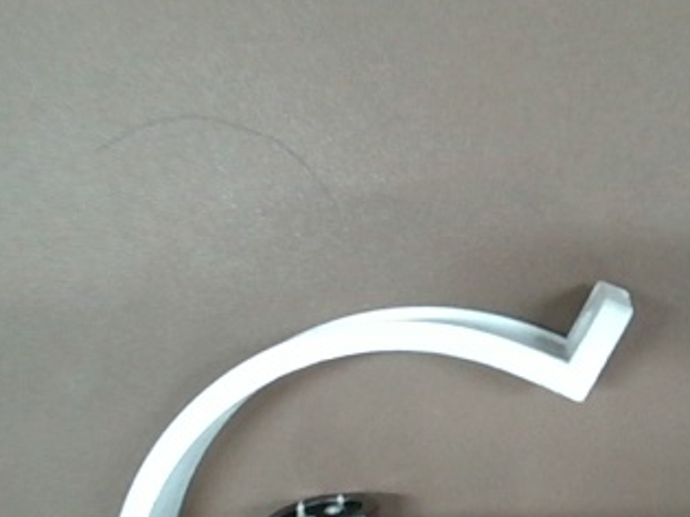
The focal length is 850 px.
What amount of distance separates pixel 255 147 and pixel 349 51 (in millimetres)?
35

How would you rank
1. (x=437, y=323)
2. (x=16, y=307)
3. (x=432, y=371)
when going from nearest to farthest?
1. (x=437, y=323)
2. (x=432, y=371)
3. (x=16, y=307)

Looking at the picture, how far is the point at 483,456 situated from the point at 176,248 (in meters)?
0.10

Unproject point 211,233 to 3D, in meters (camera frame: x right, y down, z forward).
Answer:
(-0.035, -0.006, 0.235)

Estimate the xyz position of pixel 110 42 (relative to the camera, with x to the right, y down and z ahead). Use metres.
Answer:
(-0.059, -0.055, 0.239)

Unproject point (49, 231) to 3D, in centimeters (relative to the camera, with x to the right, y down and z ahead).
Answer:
(-7.9, -0.6, 24.4)

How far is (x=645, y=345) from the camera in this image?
213 mm

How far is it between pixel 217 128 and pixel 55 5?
5.2cm

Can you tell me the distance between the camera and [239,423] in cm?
23.6

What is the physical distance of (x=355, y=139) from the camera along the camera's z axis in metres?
0.23

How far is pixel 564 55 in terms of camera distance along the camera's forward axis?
0.21 m

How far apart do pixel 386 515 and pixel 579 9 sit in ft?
0.46

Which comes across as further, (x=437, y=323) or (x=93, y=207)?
(x=93, y=207)

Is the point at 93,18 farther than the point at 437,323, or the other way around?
the point at 93,18

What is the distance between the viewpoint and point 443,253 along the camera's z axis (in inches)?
8.78

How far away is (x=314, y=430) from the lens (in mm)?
232

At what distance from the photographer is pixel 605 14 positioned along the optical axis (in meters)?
0.21

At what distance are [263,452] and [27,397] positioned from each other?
0.07 metres

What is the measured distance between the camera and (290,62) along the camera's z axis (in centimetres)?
23.0

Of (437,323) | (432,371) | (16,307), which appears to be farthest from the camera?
(16,307)

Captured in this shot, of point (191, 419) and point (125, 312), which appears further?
point (125, 312)

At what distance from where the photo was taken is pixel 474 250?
221mm
